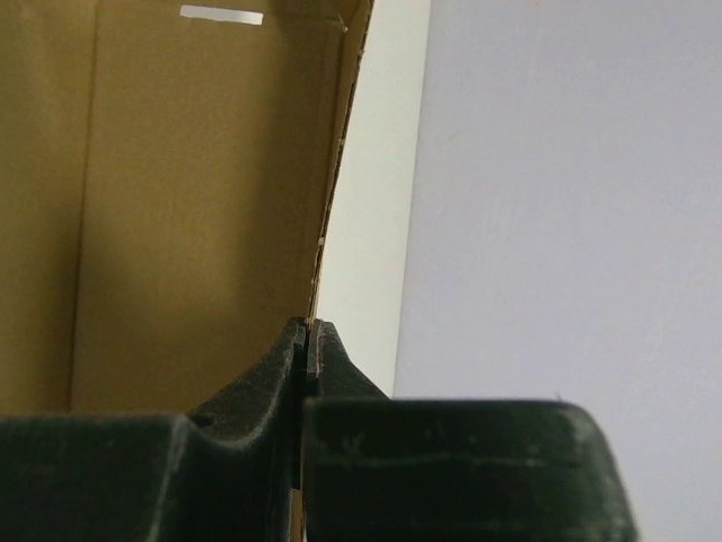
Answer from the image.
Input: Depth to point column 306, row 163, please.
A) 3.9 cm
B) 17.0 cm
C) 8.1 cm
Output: B) 17.0 cm
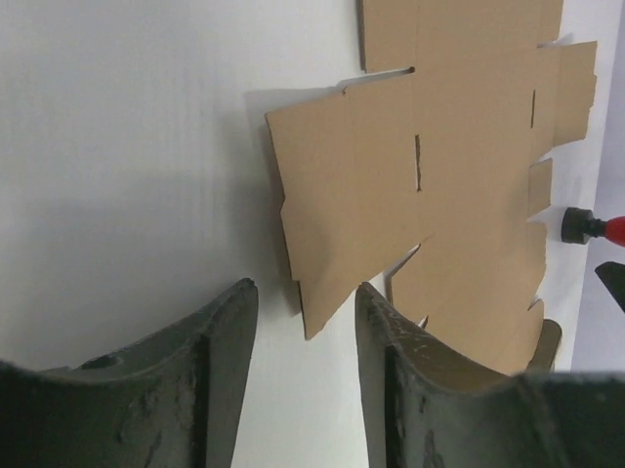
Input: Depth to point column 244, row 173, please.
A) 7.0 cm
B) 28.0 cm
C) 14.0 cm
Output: C) 14.0 cm
